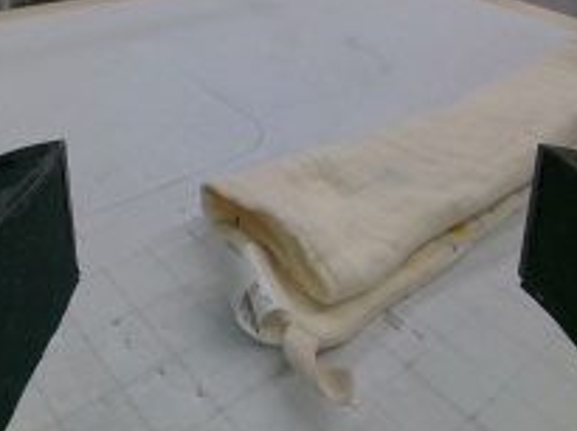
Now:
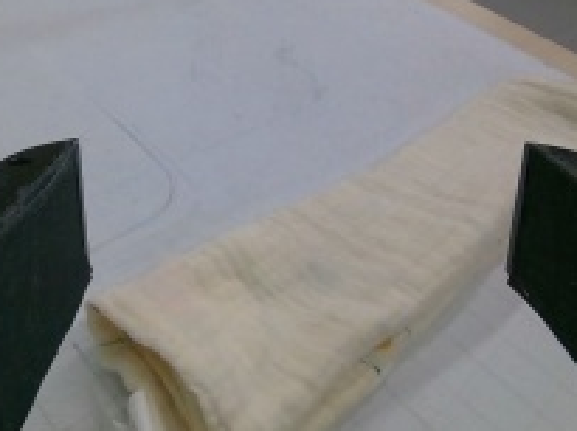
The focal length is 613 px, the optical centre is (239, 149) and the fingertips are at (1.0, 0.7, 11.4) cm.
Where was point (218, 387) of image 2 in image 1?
[314, 234]
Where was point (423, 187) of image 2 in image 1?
[486, 116]
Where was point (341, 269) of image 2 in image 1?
[414, 171]
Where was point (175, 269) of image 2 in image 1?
[273, 169]
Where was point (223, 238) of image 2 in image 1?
[310, 151]
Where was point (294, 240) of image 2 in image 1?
[371, 153]
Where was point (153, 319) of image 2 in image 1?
[256, 191]
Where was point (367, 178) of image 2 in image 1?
[434, 114]
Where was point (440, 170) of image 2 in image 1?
[501, 106]
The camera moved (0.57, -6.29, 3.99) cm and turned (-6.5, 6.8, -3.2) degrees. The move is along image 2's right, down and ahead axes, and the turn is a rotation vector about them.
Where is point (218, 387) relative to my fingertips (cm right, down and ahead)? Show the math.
In image 1: (314, 234)
Lens distortion: small
With the camera's turn undone = (314, 234) rotated by (6.5, -6.8, 3.2) degrees = (238, 165)
Disparity in y = 165 − 387 = -222 px
Pixels from centre = 165 − 149 = 16 px
Depth = (focal length × move down − pixels from centre × move ahead) / disparity = (613 × (-6.29) − 16 × 3.99) / (-222) = (-3855.77 − 63.84) / (-222) = -3919.61 / (-222) = 17.7 cm
Right of the camera = (x − centre x) × depth / focal length = (218 − 239) × 17.7 / 613 = -0.6 cm
Down from the camera = (y − centre y) × depth / focal length = (387 − 149) × 17.7 / 613 = 6.9 cm
Offset = (right, down, depth) − fingertips = (-0.6, 6.9, 17.7) − (1.0, 0.7, 11.4) = (-1.6, 6.2, 6.3) cm
Is that point where the fingertips would close? no
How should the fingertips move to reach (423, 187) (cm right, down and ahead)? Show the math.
In image 1: (486, 116)
Lens distortion: small
With the camera's turn undone = (486, 116) rotated by (6.5, -6.8, 3.2) degrees = (410, 60)
Disparity in y = 60 − 187 = -127 px
Pixels from centre = 60 − 149 = -89 px
Depth = (focal length × move down − pixels from centre × move ahead) / disparity = (613 × (-6.29) − (-89) × 3.99) / (-127) = (-3855.77 − (-355.11)) / (-127) = -3500.66 / (-127) = 27.6 cm
Right of the camera = (x − centre x) × depth / focal length = (423 − 239) × 27.6 / 613 = 8.3 cm
Down from the camera = (y − centre y) × depth / focal length = (187 − 149) × 27.6 / 613 = 1.7 cm
Offset = (right, down, depth) − fingertips = (8.3, 1.7, 27.6) − (1.0, 0.7, 11.4) = (7.3, 1.0, 16.2) cm
Is that point where the fingertips would close? no
